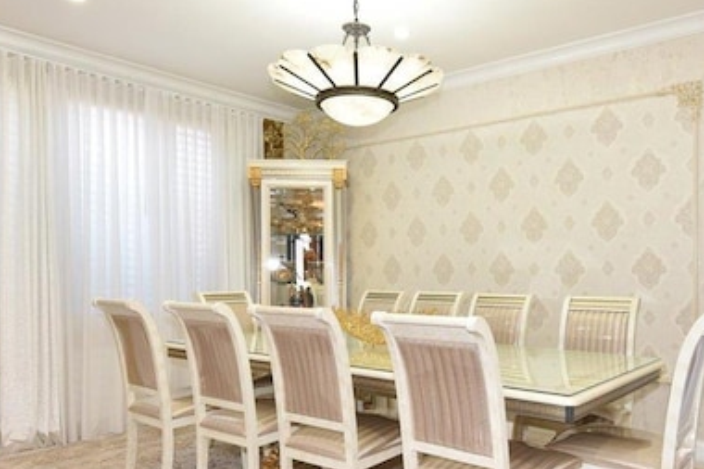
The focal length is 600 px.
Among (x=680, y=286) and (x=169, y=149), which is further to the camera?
(x=169, y=149)

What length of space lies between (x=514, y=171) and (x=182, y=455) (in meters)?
2.97

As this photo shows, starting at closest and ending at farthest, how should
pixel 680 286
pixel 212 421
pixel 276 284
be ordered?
pixel 212 421, pixel 680 286, pixel 276 284

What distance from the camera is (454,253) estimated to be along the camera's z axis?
469 centimetres

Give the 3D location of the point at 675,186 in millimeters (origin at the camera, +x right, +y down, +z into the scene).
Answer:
(2019, -303, 3538)

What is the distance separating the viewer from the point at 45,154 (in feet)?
14.1

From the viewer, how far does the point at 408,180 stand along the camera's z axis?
5.05 metres

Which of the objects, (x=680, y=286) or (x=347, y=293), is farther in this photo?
(x=347, y=293)

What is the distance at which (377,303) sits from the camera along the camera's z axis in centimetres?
421

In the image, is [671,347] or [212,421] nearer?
[212,421]

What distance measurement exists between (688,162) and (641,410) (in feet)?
5.30

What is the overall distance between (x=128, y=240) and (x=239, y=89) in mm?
1584

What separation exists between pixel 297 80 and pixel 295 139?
2533 millimetres

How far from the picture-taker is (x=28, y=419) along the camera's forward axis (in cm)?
409

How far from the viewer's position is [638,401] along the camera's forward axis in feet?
11.9

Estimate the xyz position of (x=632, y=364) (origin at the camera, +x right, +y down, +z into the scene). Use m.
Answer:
(1.19, 0.55, 2.39)

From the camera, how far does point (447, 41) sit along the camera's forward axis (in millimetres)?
4047

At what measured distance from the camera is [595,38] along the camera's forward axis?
387 cm

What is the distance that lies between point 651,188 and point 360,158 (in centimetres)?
260

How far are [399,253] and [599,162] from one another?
1.86 meters

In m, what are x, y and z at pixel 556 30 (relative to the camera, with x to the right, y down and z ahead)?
(1.33, -1.31, 3.79)

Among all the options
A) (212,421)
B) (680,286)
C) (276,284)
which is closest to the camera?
(212,421)

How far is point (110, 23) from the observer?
3.98 metres
